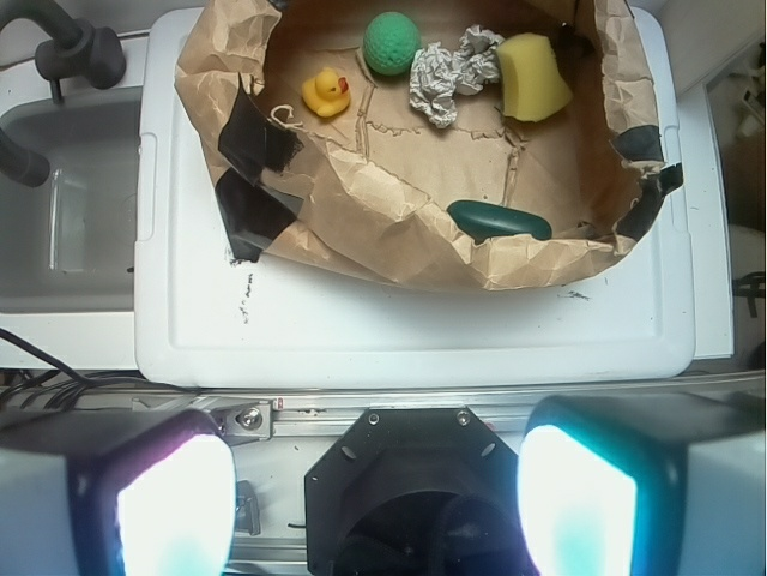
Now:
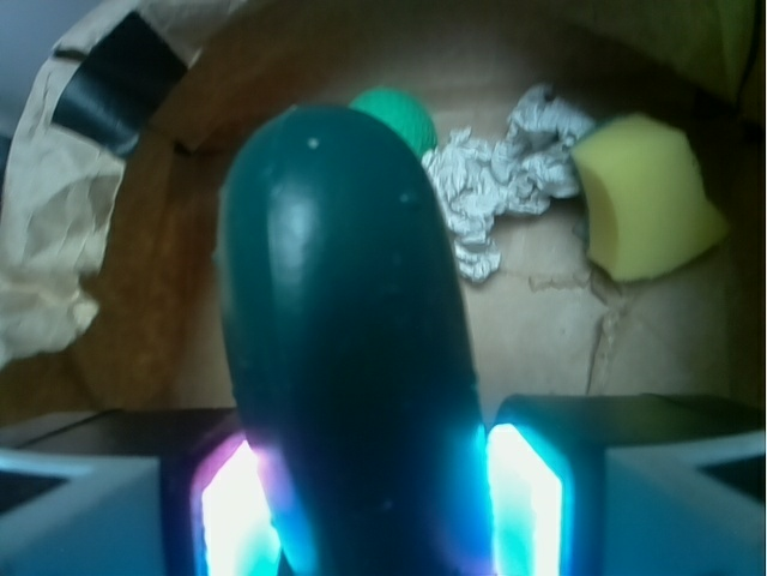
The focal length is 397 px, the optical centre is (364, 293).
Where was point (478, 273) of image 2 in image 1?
[445, 120]
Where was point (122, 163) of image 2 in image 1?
[279, 12]
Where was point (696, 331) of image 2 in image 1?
[560, 160]
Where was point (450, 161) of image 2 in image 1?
[431, 53]
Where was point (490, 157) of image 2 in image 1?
[451, 59]
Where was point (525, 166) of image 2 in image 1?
[471, 60]
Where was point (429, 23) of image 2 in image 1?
out of view
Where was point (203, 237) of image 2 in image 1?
[258, 104]
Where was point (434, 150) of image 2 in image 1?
[422, 50]
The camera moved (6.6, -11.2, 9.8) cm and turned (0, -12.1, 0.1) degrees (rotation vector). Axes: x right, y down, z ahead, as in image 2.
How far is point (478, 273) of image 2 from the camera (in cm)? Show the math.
Same point in image 1: (445, 120)
Lens distortion: small
Without the rotation = (445, 120) rotated by (0, 12.1, -0.1) degrees = (537, 108)
Parallax in y = 108 - 273 = -165 px
Pixels from centre = 108 - 293 = -185 px
Depth = (focal length · move down - pixels from centre · move ahead) / parallax = (397 · (-11.2) - (-185) · 9.8) / (-165) = (-4446.4 - (-1813)) / (-165) = -2633.4 / (-165) = 16.0 cm
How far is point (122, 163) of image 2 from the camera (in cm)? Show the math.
Same point in image 1: (279, 12)
Lens distortion: too large to triangulate
Depth ≈ 10.9 cm
